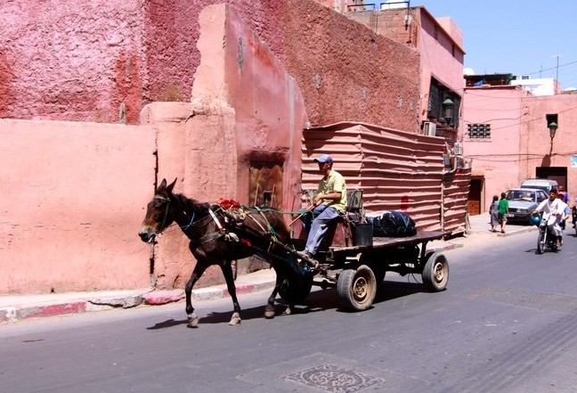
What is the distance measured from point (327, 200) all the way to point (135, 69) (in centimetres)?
463

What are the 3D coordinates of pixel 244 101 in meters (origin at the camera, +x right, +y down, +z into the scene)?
(-0.87, -1.88, 12.46)

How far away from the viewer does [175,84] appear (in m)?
11.7

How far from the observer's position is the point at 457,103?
89.3 feet

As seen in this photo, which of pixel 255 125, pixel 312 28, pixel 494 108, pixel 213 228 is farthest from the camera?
pixel 494 108

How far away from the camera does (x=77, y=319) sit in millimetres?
8750

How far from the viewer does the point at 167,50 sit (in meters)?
11.5

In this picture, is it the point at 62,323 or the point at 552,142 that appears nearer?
the point at 62,323

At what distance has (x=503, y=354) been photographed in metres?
7.02

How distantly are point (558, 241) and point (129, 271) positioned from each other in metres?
13.9

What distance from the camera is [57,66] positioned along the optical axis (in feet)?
37.3

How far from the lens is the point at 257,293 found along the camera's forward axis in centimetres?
1112

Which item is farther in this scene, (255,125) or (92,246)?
(255,125)

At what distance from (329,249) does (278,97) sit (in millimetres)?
5935

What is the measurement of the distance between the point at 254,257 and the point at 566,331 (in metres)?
6.44

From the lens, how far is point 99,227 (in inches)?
399

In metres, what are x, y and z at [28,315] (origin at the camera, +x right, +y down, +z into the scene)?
(-3.57, 1.63, 8.64)

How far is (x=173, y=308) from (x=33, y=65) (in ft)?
17.4

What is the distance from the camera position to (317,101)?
15998mm

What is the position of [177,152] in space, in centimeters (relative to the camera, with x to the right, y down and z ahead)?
(-189, -74, 1074)

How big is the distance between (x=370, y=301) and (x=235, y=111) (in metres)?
4.79

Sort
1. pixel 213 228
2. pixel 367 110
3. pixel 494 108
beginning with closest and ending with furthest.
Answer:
pixel 213 228 < pixel 367 110 < pixel 494 108

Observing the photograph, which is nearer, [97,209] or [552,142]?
[97,209]
